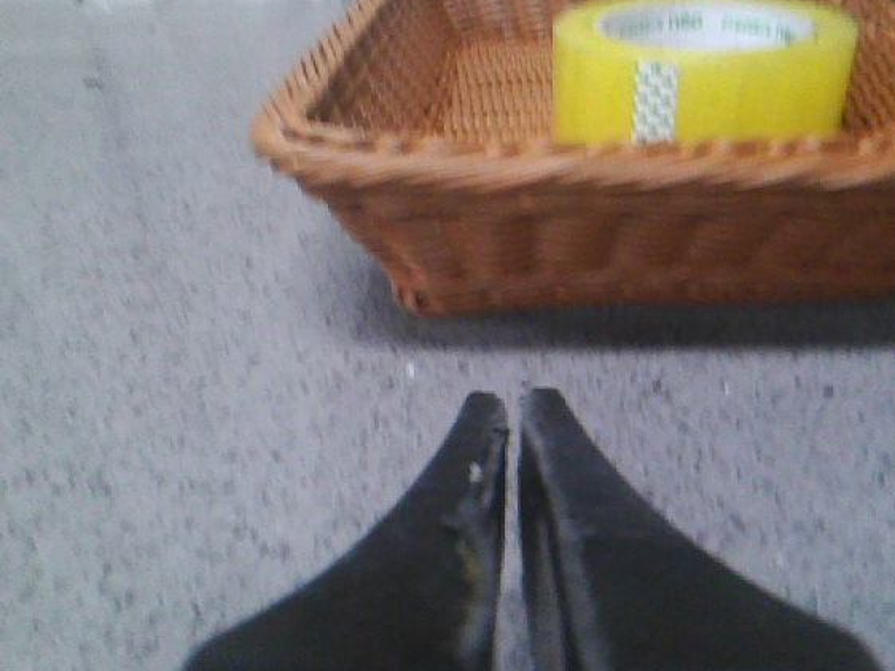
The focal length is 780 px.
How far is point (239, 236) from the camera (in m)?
0.294
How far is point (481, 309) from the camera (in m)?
0.244
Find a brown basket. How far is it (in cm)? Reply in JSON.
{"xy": [408, 121], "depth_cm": 32.2}
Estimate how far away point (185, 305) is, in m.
0.255
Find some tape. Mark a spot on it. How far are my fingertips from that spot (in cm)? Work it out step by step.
Where the fingertips would meet: pixel (508, 484), depth ~ 11.6 cm
Tape: pixel (663, 66), depth ~ 25.5 cm
Ahead = object depth - fingertip depth = 25.5 - 11.6 = 13.9 cm
Right of the fingertips ~ 5.0 cm
Down from the fingertips ~ -9.6 cm
Total distance = sqrt(ahead**2 + right**2 + down**2) = sqrt(13.9**2 + 5.0**2 + (-9.6)**2) = 17.6 cm
